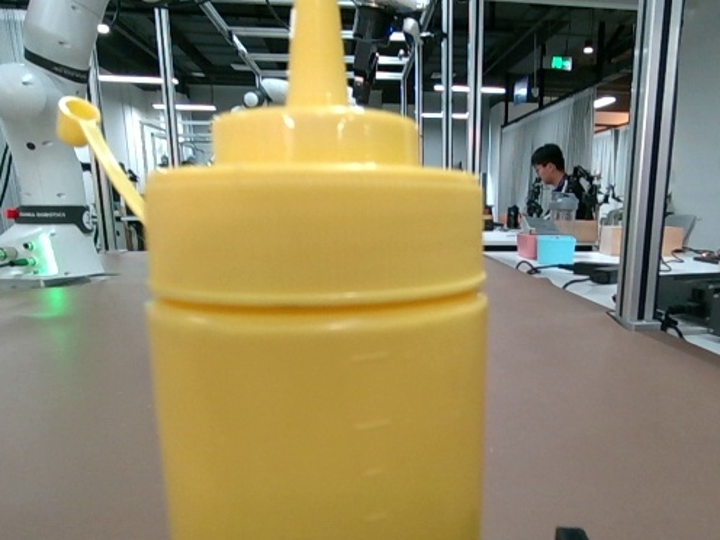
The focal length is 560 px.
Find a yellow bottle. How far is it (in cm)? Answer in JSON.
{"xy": [317, 314], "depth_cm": 8.6}
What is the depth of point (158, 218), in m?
0.088
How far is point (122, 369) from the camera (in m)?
0.541
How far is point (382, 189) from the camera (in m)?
0.085
